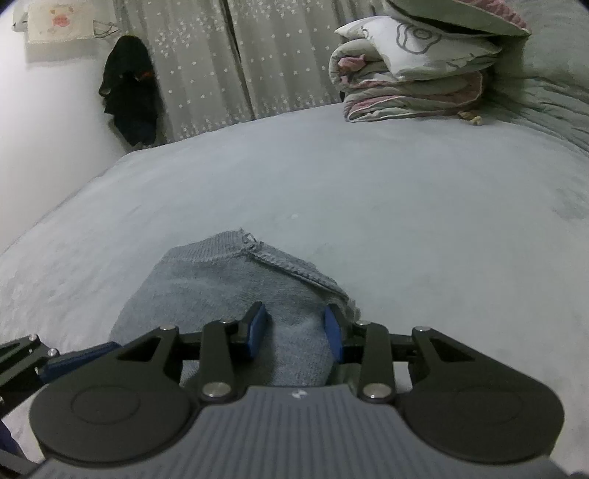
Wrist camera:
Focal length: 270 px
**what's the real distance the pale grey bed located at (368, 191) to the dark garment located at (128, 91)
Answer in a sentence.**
The pale grey bed located at (368, 191) and the dark garment located at (128, 91) are 95.3 inches apart.

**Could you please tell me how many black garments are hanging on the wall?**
One

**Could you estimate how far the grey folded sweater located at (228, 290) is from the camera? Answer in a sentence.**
The distance between the camera and the grey folded sweater located at (228, 290) comes out to 5.6 inches.

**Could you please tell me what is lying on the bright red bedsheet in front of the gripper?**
A grey garment; the sheet is pale grey, not red.

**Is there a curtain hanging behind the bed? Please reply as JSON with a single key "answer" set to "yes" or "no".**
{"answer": "yes"}

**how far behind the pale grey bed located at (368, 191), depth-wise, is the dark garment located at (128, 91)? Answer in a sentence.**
Seen from the camera, the dark garment located at (128, 91) lies further off than the pale grey bed located at (368, 191) by about 56.1 inches.

